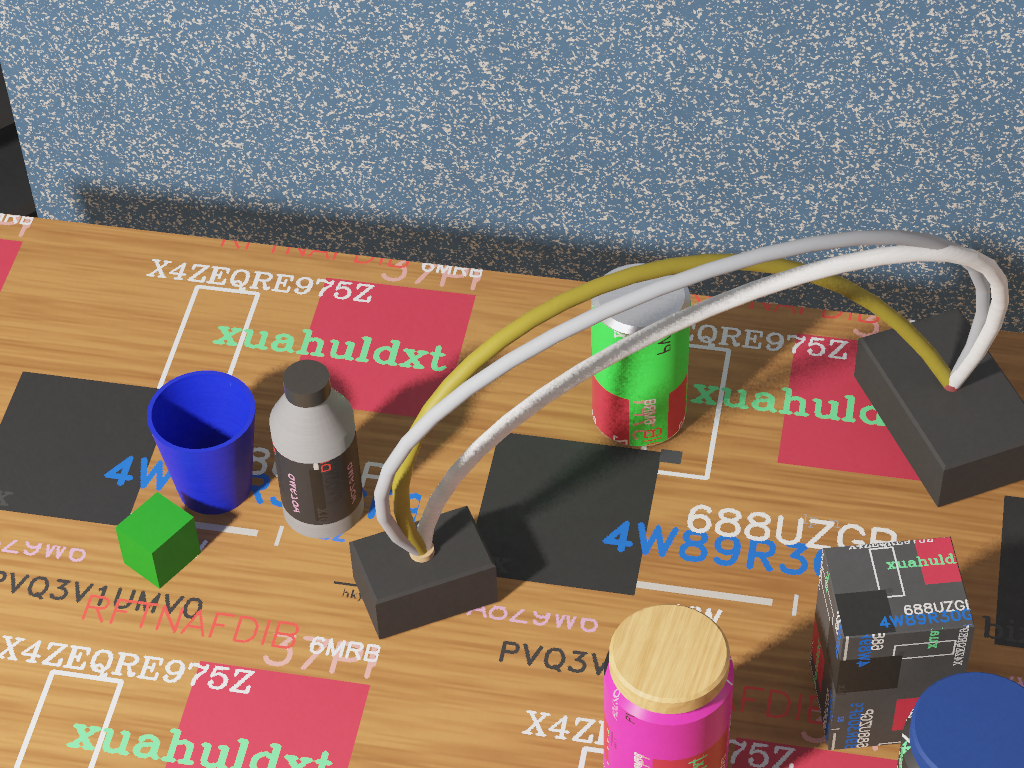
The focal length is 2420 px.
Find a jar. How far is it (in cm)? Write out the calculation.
Location: (667, 691)
Edges: (604, 685), (732, 685)
Apparent span = 732 − 604 = 128 px
True span ≈ 7.4 cm
Depth = focal length × true span ÷ apparent span = 2420 × 7.4 ÷ 128 = 139.9 cm
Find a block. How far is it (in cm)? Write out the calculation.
Location: (158, 540)
Edges: (134, 512), (183, 567)
Apparent span = √((183 − 134)² + (567 − 512)²) = 74 px
True span ≈ 5.0 cm
Depth = focal length × true span ÷ apparent span = 2420 × 5.0 ÷ 74 = 163.5 cm
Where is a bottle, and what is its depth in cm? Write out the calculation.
Location: (316, 453)
Edges: (274, 454), (356, 443)
Apparent span = √((356 − 274)² + (454 − 443)²) = 83 px
True span ≈ 5.4 cm
Depth = focal length × true span ÷ apparent span = 2420 × 5.4 ÷ 83 = 157.4 cm
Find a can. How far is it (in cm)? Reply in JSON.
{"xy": [645, 377], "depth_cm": 162.1}
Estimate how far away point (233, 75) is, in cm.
207.0
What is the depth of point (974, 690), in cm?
140.4
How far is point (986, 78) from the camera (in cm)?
191.9
